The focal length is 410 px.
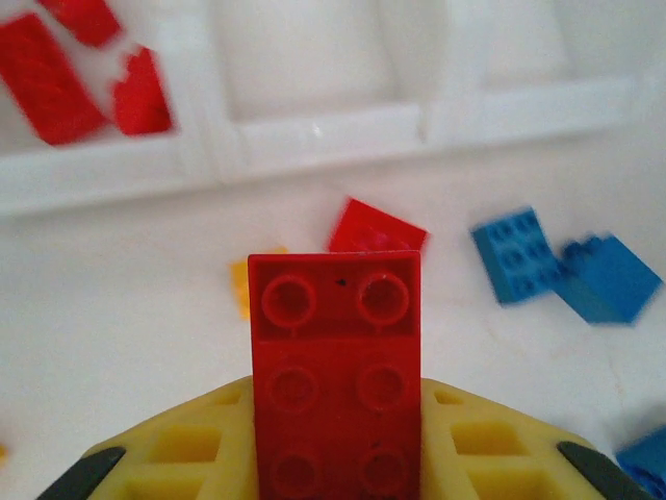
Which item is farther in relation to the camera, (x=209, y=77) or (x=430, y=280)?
(x=430, y=280)

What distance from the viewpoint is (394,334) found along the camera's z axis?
0.073 m

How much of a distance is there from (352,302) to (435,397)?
26 millimetres

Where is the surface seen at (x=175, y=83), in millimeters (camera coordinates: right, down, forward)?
(-65, -68, 167)

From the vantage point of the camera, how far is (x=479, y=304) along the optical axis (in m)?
0.235

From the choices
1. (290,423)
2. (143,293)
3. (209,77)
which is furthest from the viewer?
(143,293)

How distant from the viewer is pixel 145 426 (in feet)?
0.226

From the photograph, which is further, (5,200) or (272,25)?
(272,25)

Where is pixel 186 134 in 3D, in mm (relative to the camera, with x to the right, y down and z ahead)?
(-66, -51, 182)

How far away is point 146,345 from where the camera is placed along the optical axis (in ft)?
0.701

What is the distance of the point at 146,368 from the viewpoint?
0.212 meters

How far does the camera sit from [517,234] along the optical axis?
0.224m

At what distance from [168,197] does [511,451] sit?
0.695 feet

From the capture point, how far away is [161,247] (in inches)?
8.75

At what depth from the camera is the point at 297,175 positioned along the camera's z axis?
0.775 feet

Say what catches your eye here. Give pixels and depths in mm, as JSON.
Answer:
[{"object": "tray", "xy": [312, 135], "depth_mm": 197}, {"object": "red brick", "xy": [335, 365], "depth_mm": 73}]

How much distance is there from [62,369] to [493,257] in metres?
0.235

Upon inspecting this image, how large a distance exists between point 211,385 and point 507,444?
0.180m
